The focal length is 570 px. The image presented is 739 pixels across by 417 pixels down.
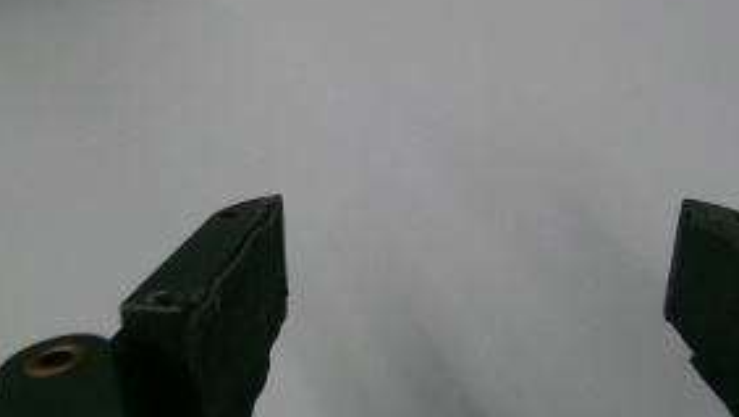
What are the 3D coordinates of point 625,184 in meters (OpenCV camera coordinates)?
(0.089, -0.008, 0.192)

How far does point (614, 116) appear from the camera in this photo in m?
0.208

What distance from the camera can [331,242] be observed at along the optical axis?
0.650 ft

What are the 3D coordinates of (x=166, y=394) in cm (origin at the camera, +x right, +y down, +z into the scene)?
(-2.5, 2.3, 7.2)

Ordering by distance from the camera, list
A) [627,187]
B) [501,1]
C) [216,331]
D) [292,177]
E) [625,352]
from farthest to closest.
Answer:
[501,1]
[292,177]
[627,187]
[625,352]
[216,331]

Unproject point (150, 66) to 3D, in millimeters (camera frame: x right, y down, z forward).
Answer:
(-98, -64, 264)

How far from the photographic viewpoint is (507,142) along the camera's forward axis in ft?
0.687

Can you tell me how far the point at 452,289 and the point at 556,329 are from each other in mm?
34

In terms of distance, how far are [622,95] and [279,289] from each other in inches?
6.81

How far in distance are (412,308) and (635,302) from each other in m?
0.069

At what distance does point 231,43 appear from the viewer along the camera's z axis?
0.264 metres

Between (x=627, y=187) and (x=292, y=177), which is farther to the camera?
(x=292, y=177)

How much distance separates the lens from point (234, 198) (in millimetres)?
215

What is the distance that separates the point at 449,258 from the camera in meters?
0.188

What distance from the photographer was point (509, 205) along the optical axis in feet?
0.639

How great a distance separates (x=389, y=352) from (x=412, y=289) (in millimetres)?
22

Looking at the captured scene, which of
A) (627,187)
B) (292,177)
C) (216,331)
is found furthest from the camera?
(292,177)

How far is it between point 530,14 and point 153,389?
0.749ft

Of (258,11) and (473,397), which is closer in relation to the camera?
(473,397)

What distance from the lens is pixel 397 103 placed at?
0.229m

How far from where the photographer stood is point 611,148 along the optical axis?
20.1cm

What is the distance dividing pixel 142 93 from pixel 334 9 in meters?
0.093

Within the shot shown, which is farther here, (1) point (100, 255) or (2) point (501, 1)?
(2) point (501, 1)
